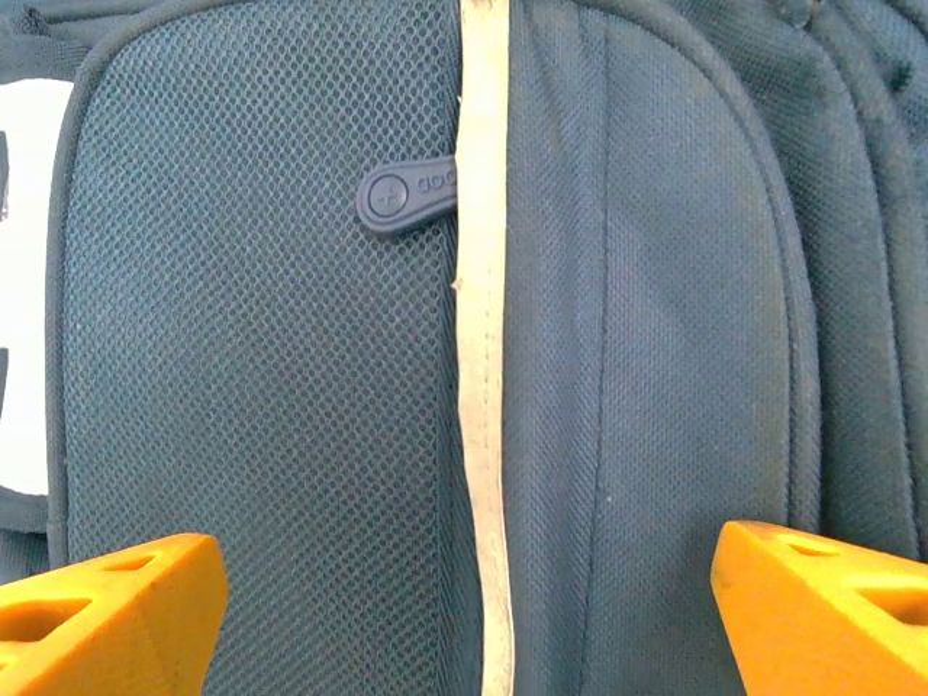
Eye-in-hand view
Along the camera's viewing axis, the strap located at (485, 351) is 10 cm out.
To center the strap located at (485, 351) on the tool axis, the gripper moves 0 cm to the right and 3 cm up.
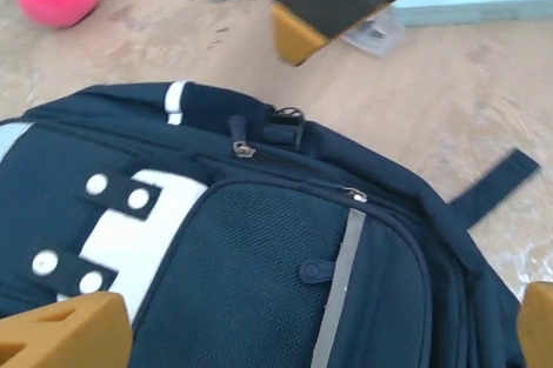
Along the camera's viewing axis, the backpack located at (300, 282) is 26 cm out.
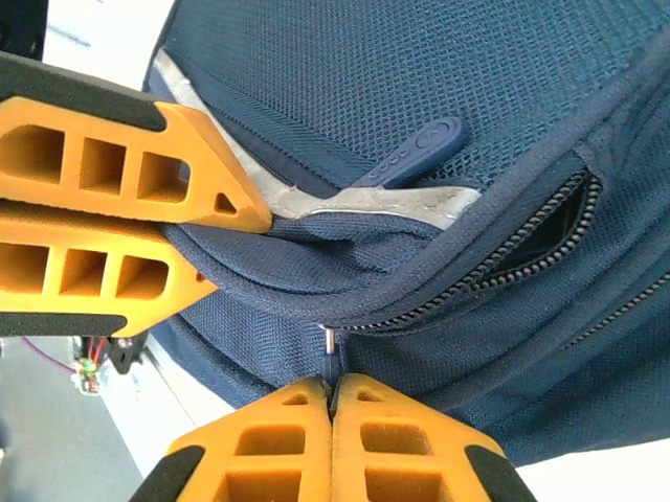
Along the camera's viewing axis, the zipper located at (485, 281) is 8 cm out.
